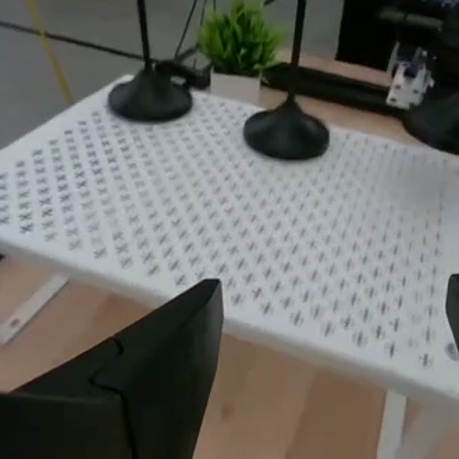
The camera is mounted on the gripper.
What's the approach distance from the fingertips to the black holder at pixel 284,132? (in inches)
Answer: 9.4 in
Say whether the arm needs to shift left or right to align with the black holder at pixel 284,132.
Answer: left
